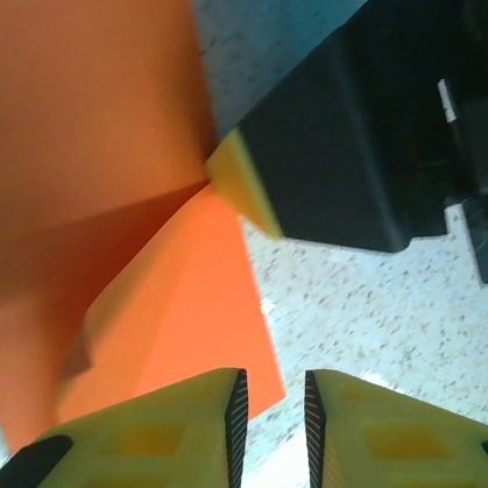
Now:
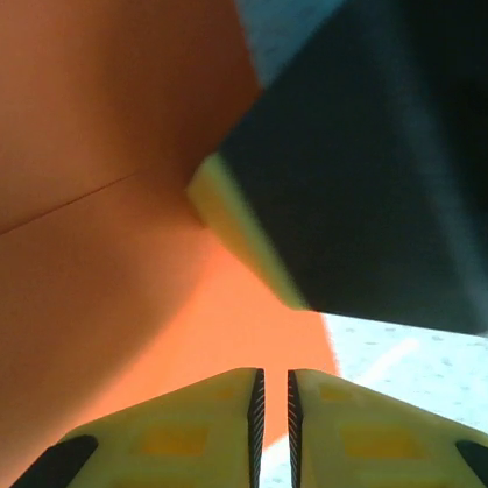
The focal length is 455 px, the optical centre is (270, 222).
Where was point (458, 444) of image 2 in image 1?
on the gripper
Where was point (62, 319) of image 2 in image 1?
[62, 323]
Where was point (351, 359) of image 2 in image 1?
[288, 368]
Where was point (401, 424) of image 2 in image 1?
on the gripper
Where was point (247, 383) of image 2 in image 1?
on the gripper
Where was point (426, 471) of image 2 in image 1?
on the gripper
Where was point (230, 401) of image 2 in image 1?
on the gripper
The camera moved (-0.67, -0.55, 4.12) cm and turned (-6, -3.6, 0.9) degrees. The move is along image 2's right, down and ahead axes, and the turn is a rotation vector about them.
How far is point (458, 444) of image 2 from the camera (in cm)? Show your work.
In image 1: it moves with the camera, so can't triangulate
Depth by eye: about 6.1 cm
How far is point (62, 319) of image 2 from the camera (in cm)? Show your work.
In image 1: (62, 323)
Lens distortion: small
Without the rotation = (62, 323) rotated by (6, 3.6, -0.9) degrees = (100, 275)
Disparity in y = 275 - 319 = -44 px
Pixels from centre = 275 - 222 = 53 px
Depth = (focal length * move down - pixels from centre * move ahead) / disparity = (455 * (-0.55) - 53 * 4.12) / (-44) = (-250.25 - 218.36) / (-44) = -468.61 / (-44) = 10.7 cm
